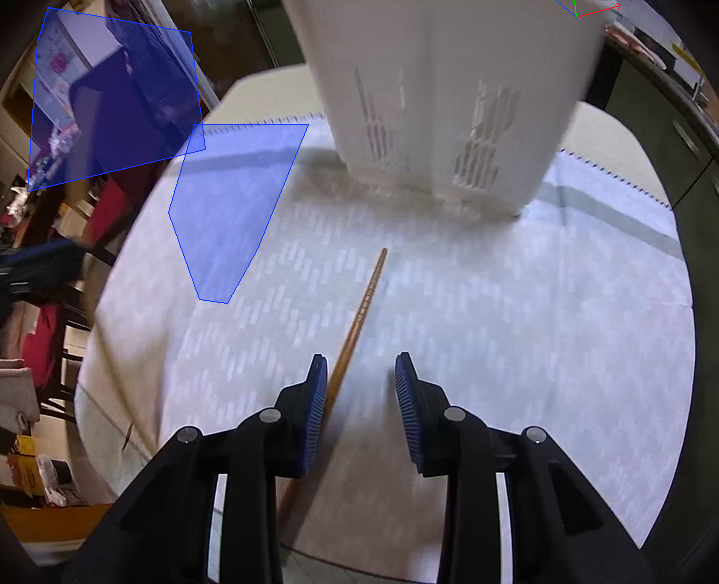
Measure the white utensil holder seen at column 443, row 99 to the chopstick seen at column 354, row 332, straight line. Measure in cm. 13.3
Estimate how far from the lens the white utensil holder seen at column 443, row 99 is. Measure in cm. 10.1
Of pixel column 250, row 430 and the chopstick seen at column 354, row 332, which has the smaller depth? pixel column 250, row 430
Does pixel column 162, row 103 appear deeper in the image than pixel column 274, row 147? Yes.
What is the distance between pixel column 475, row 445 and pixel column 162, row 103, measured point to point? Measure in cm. 139.3
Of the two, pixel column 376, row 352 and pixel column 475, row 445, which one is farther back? pixel column 376, row 352
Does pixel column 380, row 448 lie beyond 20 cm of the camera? No.
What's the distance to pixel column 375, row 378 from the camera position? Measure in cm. 14.6
